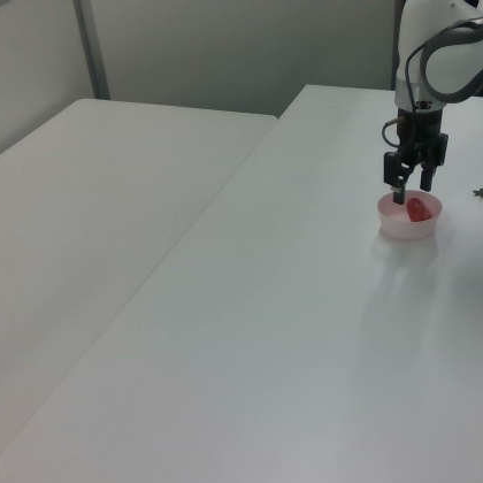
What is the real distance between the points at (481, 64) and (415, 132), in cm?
21.4
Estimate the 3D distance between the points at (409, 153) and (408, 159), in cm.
1.1
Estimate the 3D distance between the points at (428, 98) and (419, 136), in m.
0.069
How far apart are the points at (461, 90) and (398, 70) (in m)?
0.172
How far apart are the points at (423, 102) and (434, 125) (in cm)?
5.3
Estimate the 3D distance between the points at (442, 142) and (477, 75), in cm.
27.2
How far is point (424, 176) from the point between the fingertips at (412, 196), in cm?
4.3
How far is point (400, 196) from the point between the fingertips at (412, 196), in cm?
4.5
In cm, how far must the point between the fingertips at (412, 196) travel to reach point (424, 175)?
4.5
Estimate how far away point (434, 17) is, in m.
1.065
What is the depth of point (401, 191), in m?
1.242
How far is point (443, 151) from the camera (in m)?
1.263
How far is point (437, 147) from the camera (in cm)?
126.3
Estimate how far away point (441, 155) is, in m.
1.265
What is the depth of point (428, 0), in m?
1.057
